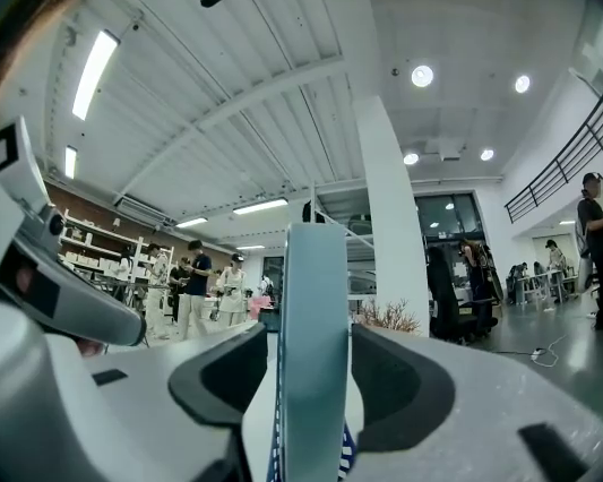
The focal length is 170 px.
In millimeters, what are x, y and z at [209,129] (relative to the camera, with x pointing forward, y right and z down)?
(1851, -1202, -1457)

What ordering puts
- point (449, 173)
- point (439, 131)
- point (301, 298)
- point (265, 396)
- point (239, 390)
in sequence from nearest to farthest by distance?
point (239, 390), point (301, 298), point (265, 396), point (439, 131), point (449, 173)

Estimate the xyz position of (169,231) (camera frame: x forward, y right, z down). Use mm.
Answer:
(4647, -4203, -308)

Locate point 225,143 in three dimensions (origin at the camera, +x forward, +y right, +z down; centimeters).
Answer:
(211.1, -107.4, -138.2)

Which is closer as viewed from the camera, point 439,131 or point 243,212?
point 243,212

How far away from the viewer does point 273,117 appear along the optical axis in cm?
174.1

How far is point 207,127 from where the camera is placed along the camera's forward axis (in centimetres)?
163.0

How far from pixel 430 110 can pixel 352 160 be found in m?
3.905

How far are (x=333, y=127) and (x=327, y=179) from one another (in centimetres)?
107.3

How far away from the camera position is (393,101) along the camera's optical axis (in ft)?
11.286

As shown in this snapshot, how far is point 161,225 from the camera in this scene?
14.240ft

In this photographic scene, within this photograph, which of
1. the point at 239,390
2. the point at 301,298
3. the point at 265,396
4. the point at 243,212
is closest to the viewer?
the point at 239,390

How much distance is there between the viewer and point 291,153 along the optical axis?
7.628ft

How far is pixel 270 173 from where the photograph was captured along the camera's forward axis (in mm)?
2795

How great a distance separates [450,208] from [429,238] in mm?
1494

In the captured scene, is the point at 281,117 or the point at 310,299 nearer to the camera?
the point at 310,299

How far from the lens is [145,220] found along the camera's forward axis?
157.17 inches

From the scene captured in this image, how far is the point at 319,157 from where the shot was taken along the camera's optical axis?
2.381m

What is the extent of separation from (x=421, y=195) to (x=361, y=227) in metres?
6.194

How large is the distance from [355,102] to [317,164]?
130.1 centimetres

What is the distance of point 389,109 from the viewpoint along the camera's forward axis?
3.696 meters

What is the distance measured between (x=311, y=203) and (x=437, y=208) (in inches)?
253.29
